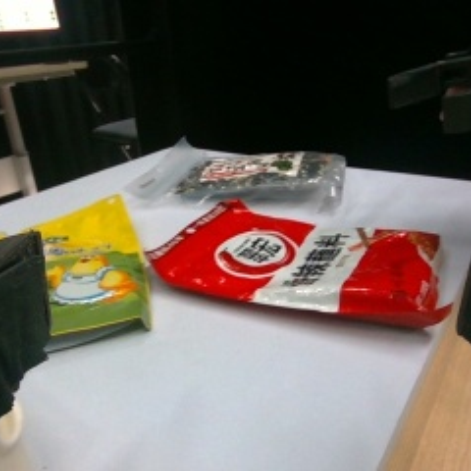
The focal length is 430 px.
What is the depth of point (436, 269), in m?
0.30
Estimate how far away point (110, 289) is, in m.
0.30
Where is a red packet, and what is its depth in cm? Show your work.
Pixel: (350, 271)
Edge pixels: (174, 239), (435, 284)
Size in pixels = sqrt((435 - 174)^2 + (284 - 239)^2) = 265 px
Real size ≈ 20.4 cm
Distance from the camera = focal length * real size / size in pixels = 430 * 20.4 / 265 = 33.1 cm
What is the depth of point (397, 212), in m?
0.43
